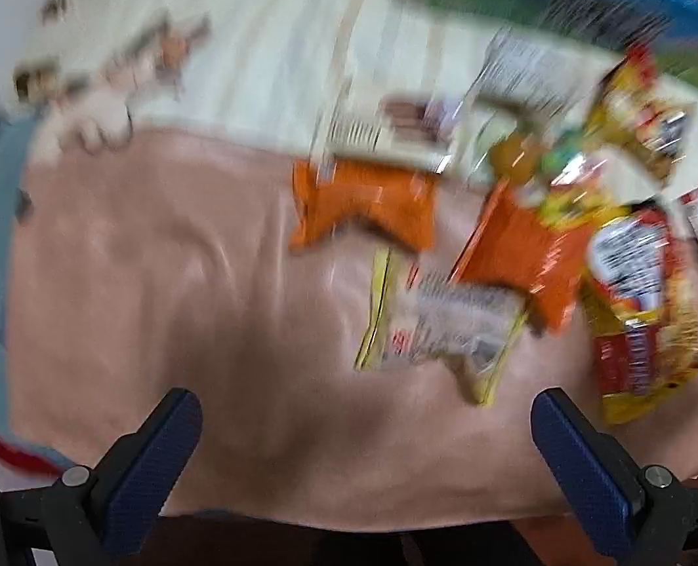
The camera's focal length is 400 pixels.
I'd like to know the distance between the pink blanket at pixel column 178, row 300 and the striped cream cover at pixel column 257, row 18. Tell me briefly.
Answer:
They're about 0.221 meters apart.
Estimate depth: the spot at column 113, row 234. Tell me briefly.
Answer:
Around 0.260 meters.
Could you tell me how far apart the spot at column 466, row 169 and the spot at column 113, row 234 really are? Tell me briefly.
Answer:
The distance is about 0.254 meters.
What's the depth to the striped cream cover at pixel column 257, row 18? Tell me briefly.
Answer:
It's about 0.256 meters away.
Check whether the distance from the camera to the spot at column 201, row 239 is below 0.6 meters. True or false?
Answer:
true
